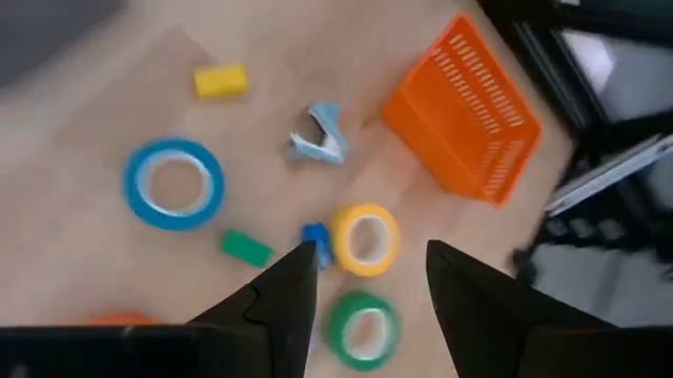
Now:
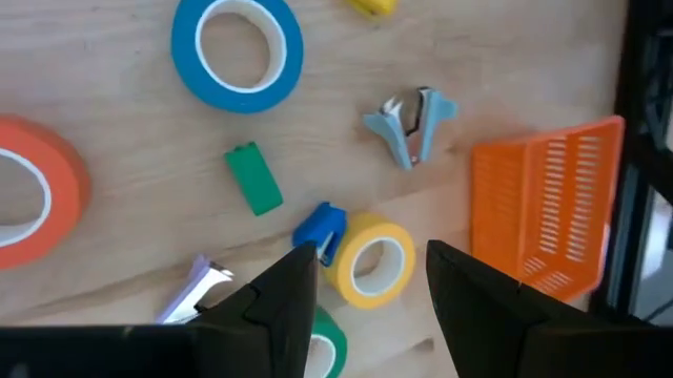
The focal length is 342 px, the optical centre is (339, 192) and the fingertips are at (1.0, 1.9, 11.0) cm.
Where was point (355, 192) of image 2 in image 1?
[320, 202]
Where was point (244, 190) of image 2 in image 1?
[247, 259]
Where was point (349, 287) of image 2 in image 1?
[359, 266]
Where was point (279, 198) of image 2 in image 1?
[269, 250]
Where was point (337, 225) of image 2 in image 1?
[320, 234]
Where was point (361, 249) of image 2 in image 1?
[347, 236]
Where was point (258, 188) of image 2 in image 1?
[252, 253]
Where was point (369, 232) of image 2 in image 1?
[346, 221]
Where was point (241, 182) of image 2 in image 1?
[239, 257]
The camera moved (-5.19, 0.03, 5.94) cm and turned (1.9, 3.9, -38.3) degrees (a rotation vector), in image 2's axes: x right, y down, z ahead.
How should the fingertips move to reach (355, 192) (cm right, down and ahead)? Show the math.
Match in image 1: (320, 202)
Lens distortion: small
Corrected for the turn = (320, 202) rotated by (-1.9, -3.9, 38.3) degrees = (292, 191)
Disparity in x = 292 − 355 = -63 px
Pixels from centre = 292 − 339 = -47 px
Depth = (focal length × move right − pixels from centre × move ahead) / disparity = (342 × (-5.19) − (-47) × 5.94) / (-63) = (-1774.98 − (-279.18)) / (-63) = -1495.8 / (-63) = 23.7 cm
Right of the camera = (x − centre x) × depth / focal length = (355 − 339) × 23.7 / 342 = 1.1 cm
Down from the camera = (y − centre y) × depth / focal length = (192 − 192) × 23.7 / 342 = 0.0 cm
From the fingertips = (right, down, depth) − fingertips = (1.1, 0.0, 23.7) − (1.0, 1.9, 11.0) = (0.1, -1.9, 12.7) cm
Between the fingers? no
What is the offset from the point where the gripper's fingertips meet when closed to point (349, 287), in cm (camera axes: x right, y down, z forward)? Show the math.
Match in image 1: (359, 266)
Lens distortion: small
Corrected for the turn = (359, 266) rotated by (-1.9, -3.9, 38.3) degrees = (283, 266)
Disparity in x = 283 − 349 = -66 px
Pixels from centre = 283 − 339 = -56 px
Depth = (focal length × move right − pixels from centre × move ahead) / disparity = (342 × (-5.19) − (-56) × 5.94) / (-66) = (-1774.98 − (-332.64)) / (-66) = -1442.34 / (-66) = 21.9 cm
Right of the camera = (x − centre x) × depth / focal length = (349 − 339) × 21.9 / 342 = 0.6 cm
Down from the camera = (y − centre y) × depth / focal length = (287 − 192) × 21.9 / 342 = 6.1 cm
From the fingertips = (right, down, depth) − fingertips = (0.6, 6.1, 21.9) − (1.0, 1.9, 11.0) = (-0.4, 4.2, 10.9) cm
Between the fingers? no
